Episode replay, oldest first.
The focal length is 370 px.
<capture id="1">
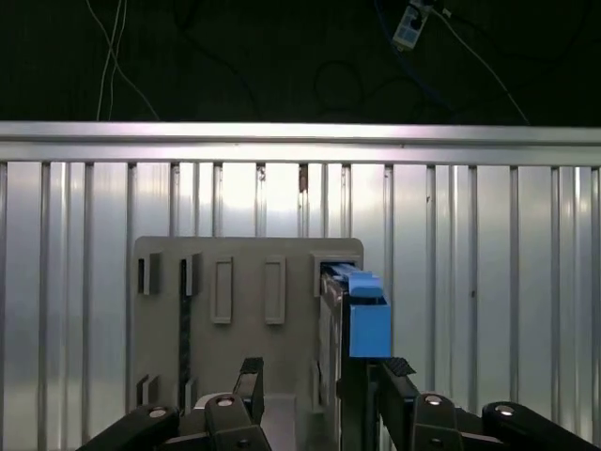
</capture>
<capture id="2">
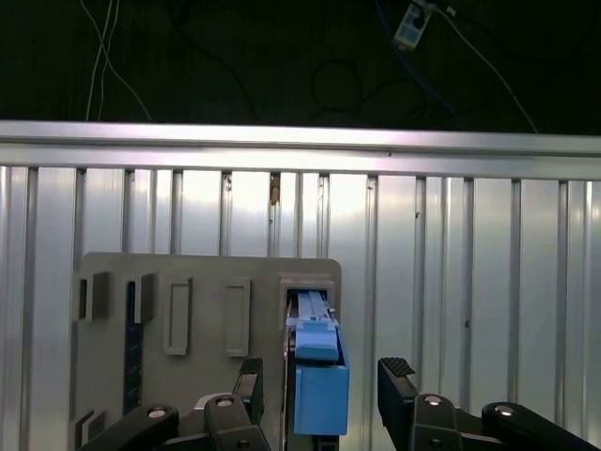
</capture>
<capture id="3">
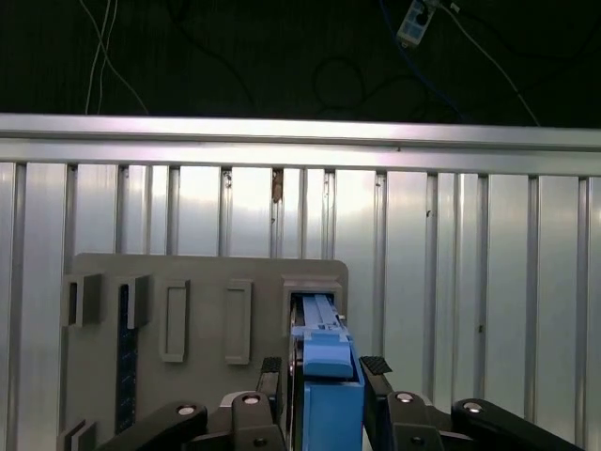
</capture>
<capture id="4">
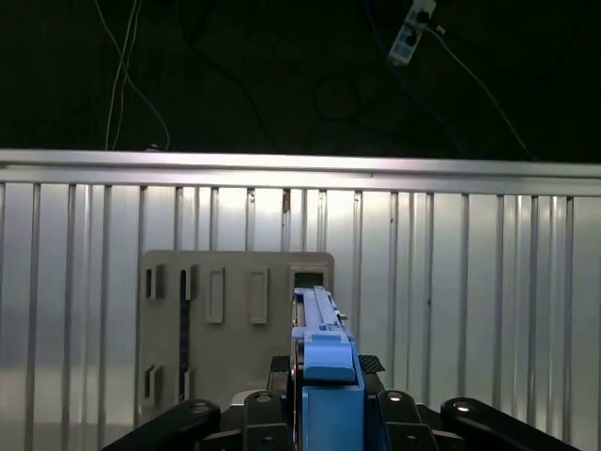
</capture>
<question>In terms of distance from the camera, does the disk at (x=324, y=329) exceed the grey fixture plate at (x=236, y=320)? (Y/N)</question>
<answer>N</answer>
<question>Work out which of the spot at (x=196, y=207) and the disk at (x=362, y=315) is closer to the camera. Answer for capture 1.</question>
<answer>It looks like the disk at (x=362, y=315) is nearer.</answer>
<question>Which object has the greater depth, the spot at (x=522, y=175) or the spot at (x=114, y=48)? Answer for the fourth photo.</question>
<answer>The spot at (x=114, y=48) is farther.</answer>
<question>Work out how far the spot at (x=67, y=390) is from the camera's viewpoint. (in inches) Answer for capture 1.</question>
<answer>The camera is 13.4 inches from the spot at (x=67, y=390).</answer>
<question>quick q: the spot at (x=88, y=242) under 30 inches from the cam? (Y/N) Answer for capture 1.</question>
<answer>Y</answer>
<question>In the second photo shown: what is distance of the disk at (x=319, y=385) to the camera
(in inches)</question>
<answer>It's roughly 5.7 inches from the lens.</answer>
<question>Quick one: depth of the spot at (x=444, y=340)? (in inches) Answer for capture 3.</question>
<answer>Roughly 11.3 inches from the viewpoint.</answer>
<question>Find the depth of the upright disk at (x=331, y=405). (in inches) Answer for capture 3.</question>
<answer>The upright disk at (x=331, y=405) sits about 5.0 inches away.</answer>
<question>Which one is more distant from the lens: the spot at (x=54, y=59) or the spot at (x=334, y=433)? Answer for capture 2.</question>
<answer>The spot at (x=54, y=59).</answer>
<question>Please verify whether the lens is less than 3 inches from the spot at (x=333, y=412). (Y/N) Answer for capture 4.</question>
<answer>N</answer>
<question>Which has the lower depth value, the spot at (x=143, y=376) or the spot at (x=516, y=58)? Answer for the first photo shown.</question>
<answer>The spot at (x=143, y=376) is nearer.</answer>
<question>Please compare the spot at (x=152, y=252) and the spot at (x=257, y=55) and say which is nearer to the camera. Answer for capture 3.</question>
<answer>The spot at (x=152, y=252), by the look of it.</answer>
